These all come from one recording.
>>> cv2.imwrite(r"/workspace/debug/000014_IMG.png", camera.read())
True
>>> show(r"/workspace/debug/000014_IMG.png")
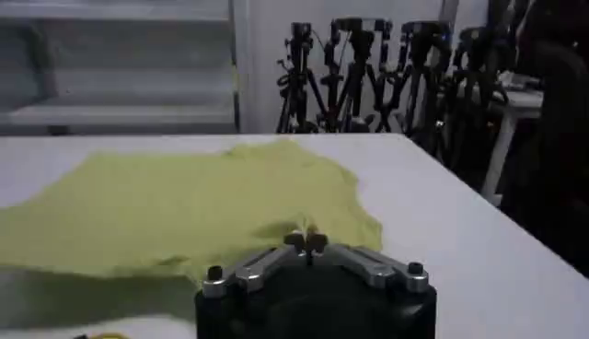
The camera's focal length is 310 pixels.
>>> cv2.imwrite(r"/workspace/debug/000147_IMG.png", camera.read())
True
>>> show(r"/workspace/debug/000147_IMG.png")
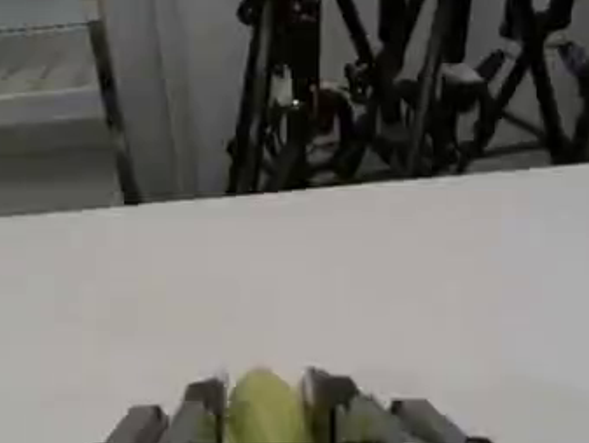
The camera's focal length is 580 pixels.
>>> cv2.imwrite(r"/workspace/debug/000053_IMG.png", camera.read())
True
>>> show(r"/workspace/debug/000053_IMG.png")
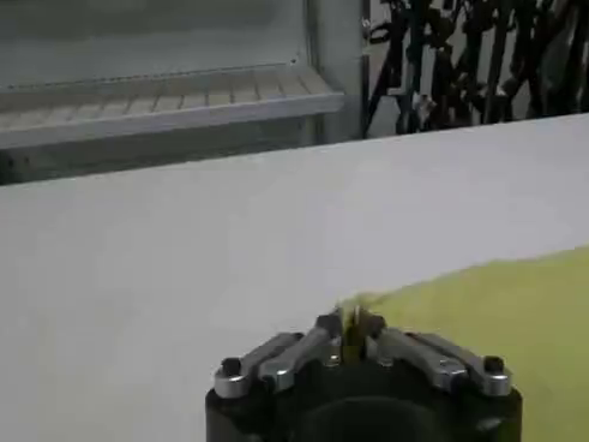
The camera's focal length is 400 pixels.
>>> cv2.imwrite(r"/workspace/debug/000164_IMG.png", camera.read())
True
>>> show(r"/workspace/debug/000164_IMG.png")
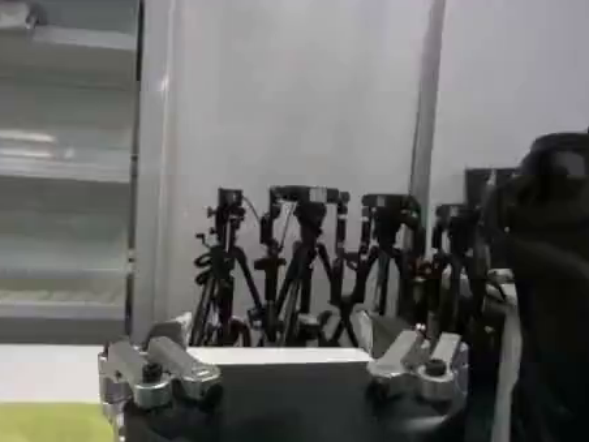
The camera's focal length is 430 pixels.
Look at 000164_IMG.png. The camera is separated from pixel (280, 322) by 1.34 m.
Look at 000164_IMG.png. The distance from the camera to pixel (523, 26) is 1.99 m.
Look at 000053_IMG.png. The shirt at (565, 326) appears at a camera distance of 0.21 m.
